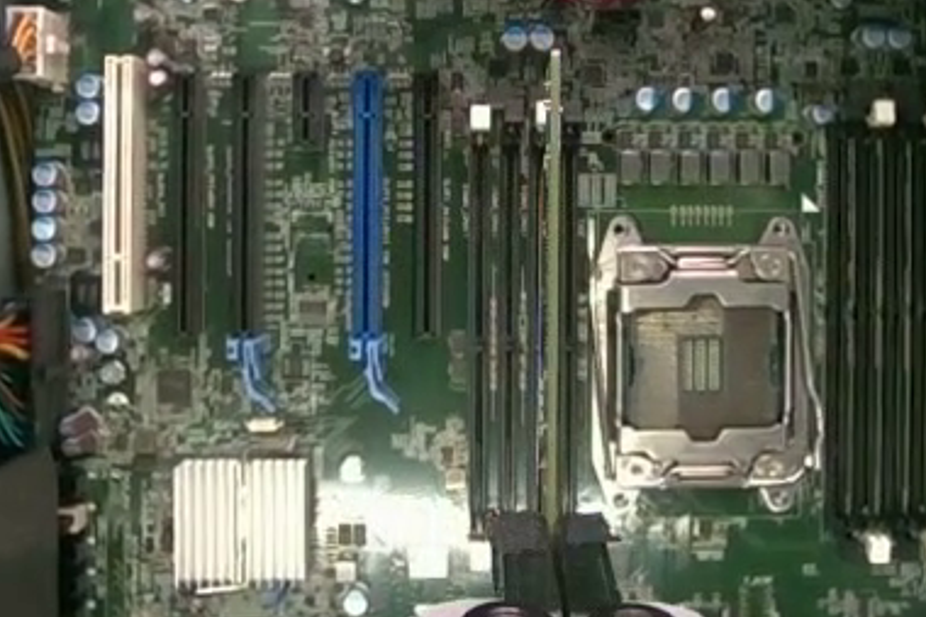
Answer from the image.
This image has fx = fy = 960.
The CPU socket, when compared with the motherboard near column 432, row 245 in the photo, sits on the right.
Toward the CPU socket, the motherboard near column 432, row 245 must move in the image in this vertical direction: down.
